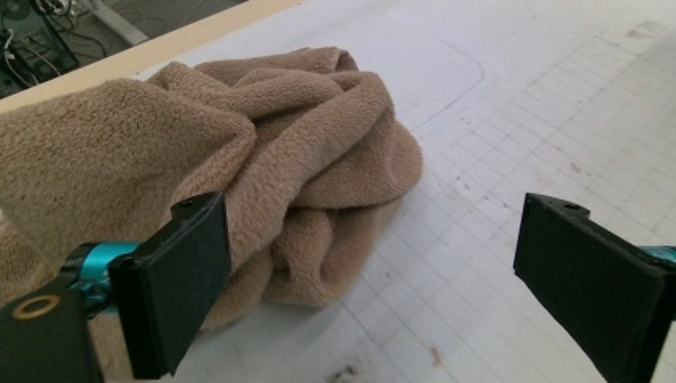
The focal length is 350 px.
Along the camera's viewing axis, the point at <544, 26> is 386 mm out.
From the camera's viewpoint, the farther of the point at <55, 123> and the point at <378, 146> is the point at <378, 146>.
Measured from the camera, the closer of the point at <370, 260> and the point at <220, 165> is the point at <220, 165>.
